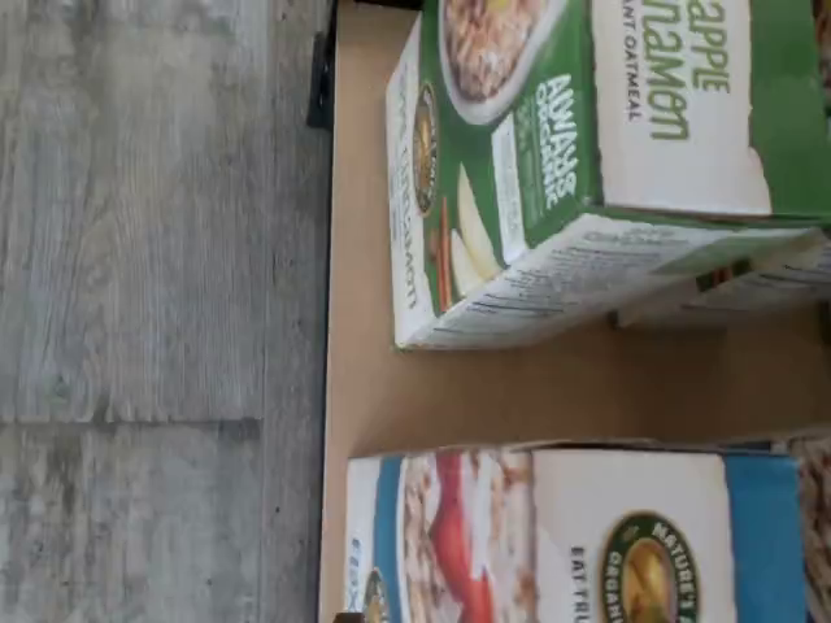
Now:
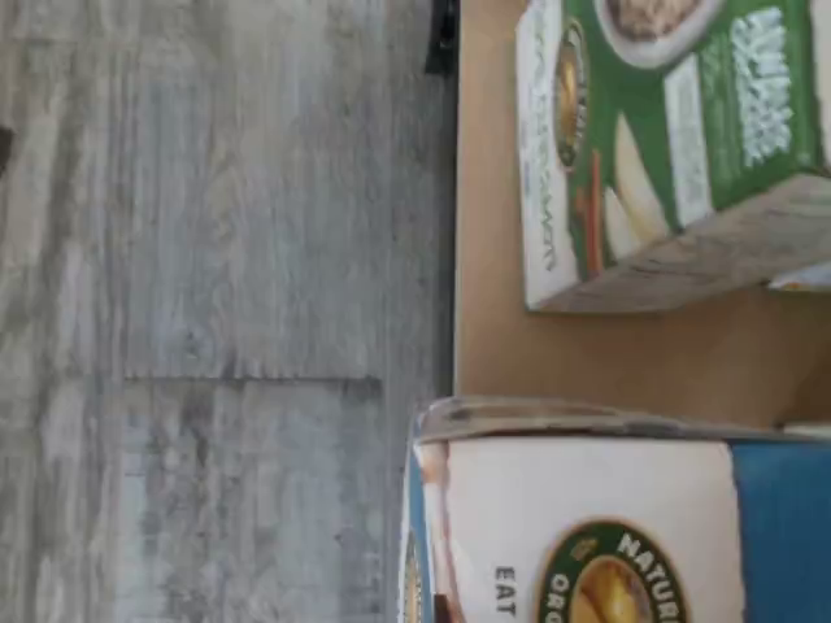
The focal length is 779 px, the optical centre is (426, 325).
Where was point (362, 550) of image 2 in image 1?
[236, 594]
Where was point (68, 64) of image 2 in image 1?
out of view
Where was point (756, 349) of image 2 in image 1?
[606, 386]
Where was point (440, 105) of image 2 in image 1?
[321, 158]
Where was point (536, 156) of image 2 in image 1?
[401, 204]
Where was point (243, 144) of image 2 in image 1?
[122, 190]
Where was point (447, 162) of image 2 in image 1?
[327, 212]
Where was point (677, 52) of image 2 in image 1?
[500, 111]
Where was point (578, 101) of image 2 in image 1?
[431, 154]
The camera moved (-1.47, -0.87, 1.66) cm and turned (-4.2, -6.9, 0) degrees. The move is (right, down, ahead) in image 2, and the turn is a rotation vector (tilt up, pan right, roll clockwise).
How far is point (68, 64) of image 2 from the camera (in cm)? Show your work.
In image 1: out of view, so can't triangulate
Estimated depth ≈ 41.8 cm
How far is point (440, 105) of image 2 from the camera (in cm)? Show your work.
In image 1: (321, 158)
Lens distortion: small
Corrected for the turn = (321, 158) rotated by (4.2, 6.9, 0) degrees = (414, 99)
Disparity in x = 414 − 440 = -26 px
Pixels from centre = 414 − 426 = -12 px
Depth = (focal length × move right − pixels from centre × move ahead) / disparity = (779 × (-1.47) − (-12) × 1.66) / (-26) = (-1145.13 − (-19.92)) / (-26) = -1125.21 / (-26) = 43.3 cm
